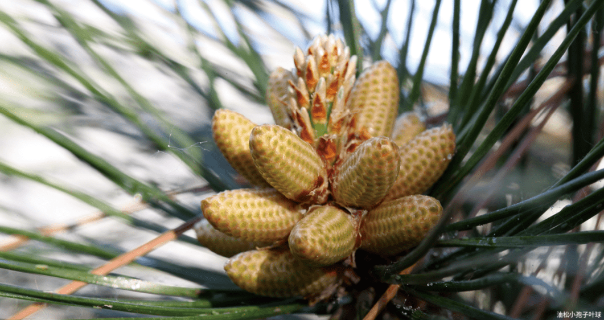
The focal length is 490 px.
<question>Quick one: depth of the cluster of pollen cones? I need it in inches. Leave out the unit.</question>
<answer>2.2</answer>
<question>The cluster of pollen cones width? I need it in inches. Leave out the unit.</question>
<answer>1.1</answer>
